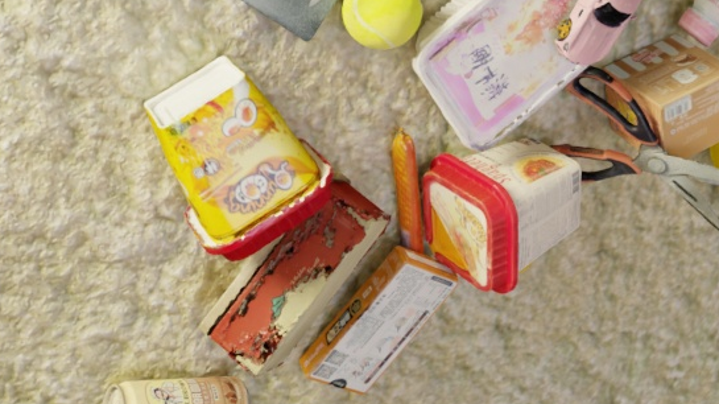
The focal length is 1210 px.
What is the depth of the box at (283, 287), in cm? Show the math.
Endpoints: (360, 191), (228, 355)
Actual size ~ 17.9 cm
Size in pixels = sqrt((360 - 228)**2 + (355 - 191)**2) = 211 px
Depth = focal length * actual size / size in pixels = 1210 * 17.9 / 211 = 102.6 cm
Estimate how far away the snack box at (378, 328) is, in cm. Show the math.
Endpoints: (430, 257), (323, 383)
Actual size ~ 15.5 cm
Size in pixels = sqrt((430 - 323)**2 + (383 - 257)**2) = 165 px
Depth = focal length * actual size / size in pixels = 1210 * 15.5 / 165 = 113.7 cm
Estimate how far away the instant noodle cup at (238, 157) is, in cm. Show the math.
Endpoints: (186, 77), (282, 235)
Actual size ~ 14.6 cm
Size in pixels = sqrt((282 - 186)**2 + (235 - 77)**2) = 185 px
Depth = focal length * actual size / size in pixels = 1210 * 14.6 / 185 = 95.5 cm
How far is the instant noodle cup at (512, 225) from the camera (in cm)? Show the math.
Endpoints: (424, 216), (580, 216)
Actual size ~ 14.5 cm
Size in pixels = 580 - 424 = 156 px
Depth = focal length * actual size / size in pixels = 1210 * 14.5 / 156 = 112.5 cm
